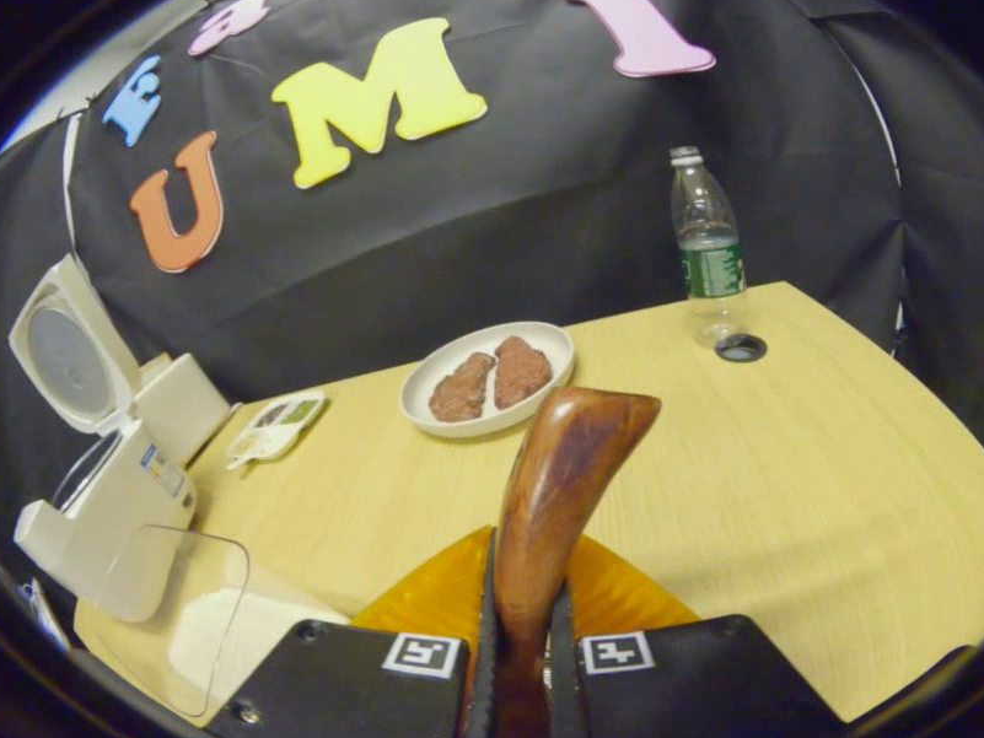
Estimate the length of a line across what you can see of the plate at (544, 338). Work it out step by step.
True size ≈ 20.0 cm
Edge pixels: (404, 412), (572, 348)
Size in pixels = sqrt((572 - 404)^2 + (412 - 348)^2) = 180 px
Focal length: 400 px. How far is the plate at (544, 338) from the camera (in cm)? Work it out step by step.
Distance from the camera = focal length * true size / size in pixels = 400 * 20.0 / 180 = 44.4 cm
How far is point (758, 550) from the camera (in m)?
0.177
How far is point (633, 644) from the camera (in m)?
0.063
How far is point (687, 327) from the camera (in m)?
0.444
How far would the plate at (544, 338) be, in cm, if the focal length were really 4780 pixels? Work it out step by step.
Distance from the camera = focal length * true size / size in pixels = 4780 * 20.0 / 180 = 531.1 cm
